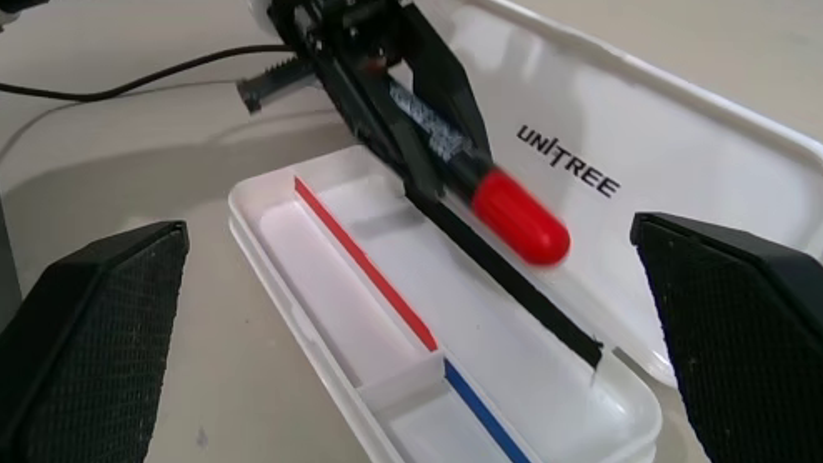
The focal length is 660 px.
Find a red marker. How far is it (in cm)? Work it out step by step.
Pixel: (495, 197)
Edge pixels: (457, 192), (488, 157)
Size in the image = sqrt((488 - 457)^2 + (192 - 157)^2) = 47 px
Real size: about 1.7 cm
Distance from the camera = focal length * real size / size in the image = 660 * 1.7 / 47 = 23.9 cm
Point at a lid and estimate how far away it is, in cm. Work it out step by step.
Pixel: (610, 139)
Edge pixels: (548, 293), (654, 67)
Size in the image = sqrt((654 - 548)^2 + (293 - 67)^2) = 250 px
Real size: about 9.8 cm
Distance from the camera = focal length * real size / size in the image = 660 * 9.8 / 250 = 25.9 cm
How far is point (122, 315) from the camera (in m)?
0.076
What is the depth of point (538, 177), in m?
0.281
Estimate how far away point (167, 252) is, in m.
0.093
